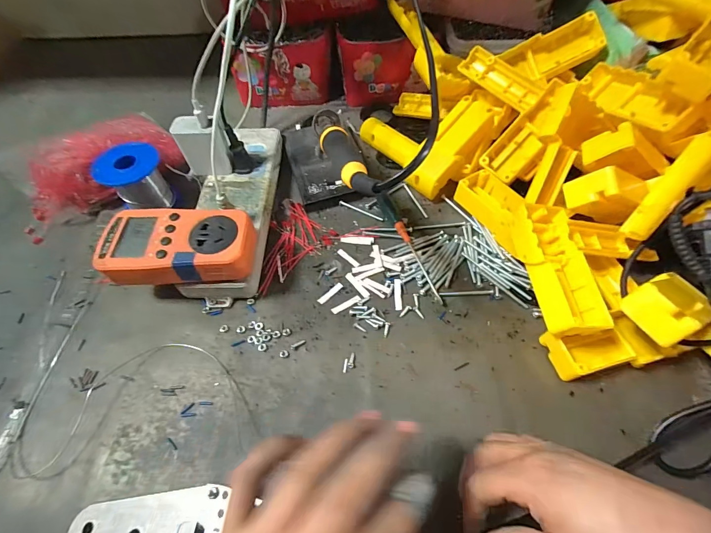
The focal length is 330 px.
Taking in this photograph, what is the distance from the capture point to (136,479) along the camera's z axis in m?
0.256

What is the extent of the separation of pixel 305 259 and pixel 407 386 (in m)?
0.162

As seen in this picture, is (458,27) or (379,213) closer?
(379,213)

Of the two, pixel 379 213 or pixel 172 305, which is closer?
pixel 172 305

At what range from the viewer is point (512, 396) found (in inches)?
11.14

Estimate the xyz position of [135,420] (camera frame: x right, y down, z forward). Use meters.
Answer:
(-0.183, 0.128, 0.279)

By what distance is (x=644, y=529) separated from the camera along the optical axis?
0.150m

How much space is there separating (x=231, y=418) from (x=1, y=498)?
6.63 inches

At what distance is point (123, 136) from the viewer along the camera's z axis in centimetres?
38.3

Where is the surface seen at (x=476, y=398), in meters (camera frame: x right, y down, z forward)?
(0.103, 0.111, 0.282)

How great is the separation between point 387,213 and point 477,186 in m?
0.113

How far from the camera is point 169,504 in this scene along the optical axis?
0.752ft

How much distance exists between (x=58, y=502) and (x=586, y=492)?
1.149 ft

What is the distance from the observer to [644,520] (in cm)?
15.2

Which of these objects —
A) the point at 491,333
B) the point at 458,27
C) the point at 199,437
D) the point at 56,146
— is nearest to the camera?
the point at 199,437

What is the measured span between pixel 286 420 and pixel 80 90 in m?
0.651

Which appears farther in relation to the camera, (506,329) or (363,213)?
(363,213)

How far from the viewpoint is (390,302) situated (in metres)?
0.327

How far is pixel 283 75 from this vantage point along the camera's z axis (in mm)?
455

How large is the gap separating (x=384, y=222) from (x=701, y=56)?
1.051 feet

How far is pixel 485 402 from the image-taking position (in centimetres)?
28.0

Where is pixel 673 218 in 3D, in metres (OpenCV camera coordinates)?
(0.264, -0.040, 0.278)

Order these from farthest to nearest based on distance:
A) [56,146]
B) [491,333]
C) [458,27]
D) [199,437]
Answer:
[458,27] > [56,146] > [491,333] > [199,437]
